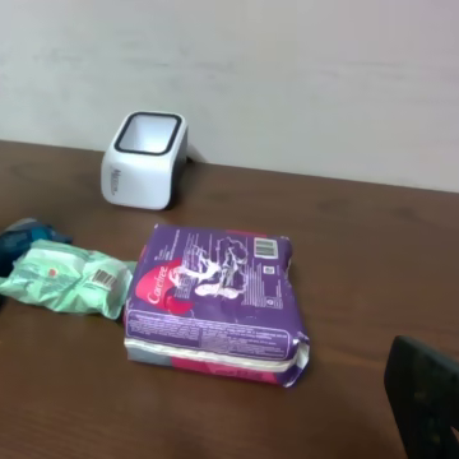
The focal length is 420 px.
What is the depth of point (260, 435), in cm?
25.5
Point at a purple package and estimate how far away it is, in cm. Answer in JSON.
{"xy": [213, 300], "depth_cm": 28.2}
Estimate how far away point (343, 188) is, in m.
0.549
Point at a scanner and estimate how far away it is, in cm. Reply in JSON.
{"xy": [143, 158], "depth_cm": 47.7}
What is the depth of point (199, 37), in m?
0.539
